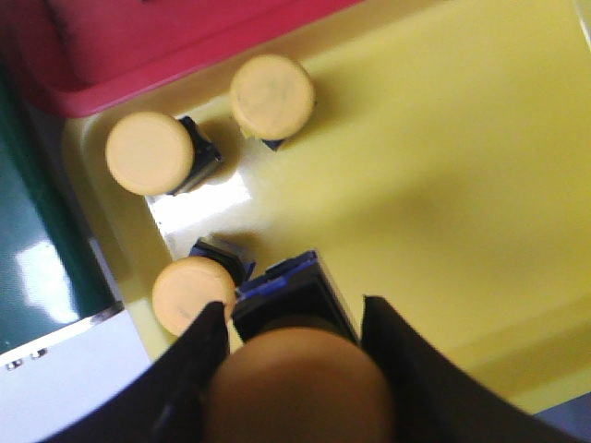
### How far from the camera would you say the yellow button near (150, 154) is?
around 20.5 cm

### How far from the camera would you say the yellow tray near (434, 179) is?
around 28.1 cm

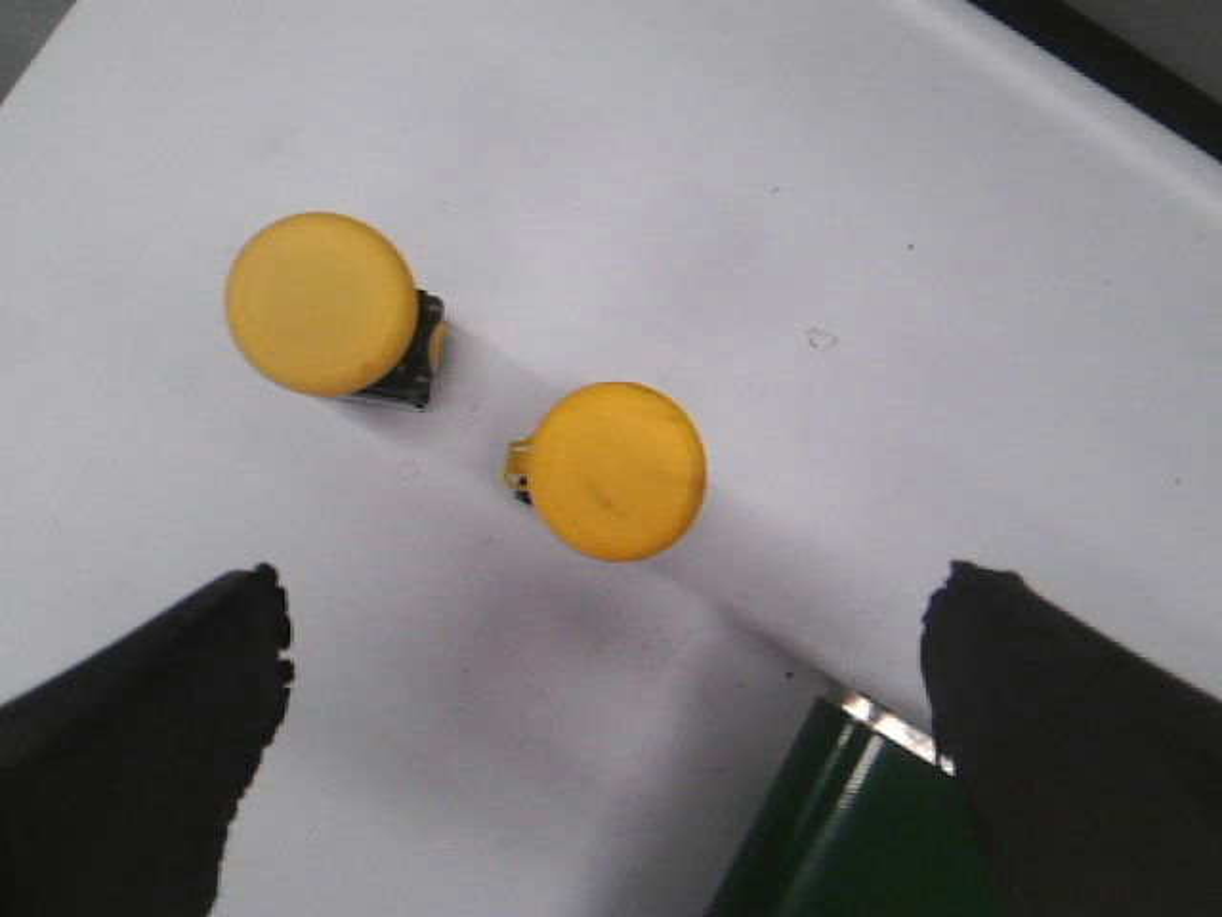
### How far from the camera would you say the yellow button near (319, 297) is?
around 19.2 cm

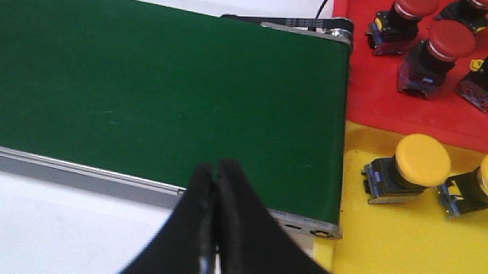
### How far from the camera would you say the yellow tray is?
around 33.9 cm

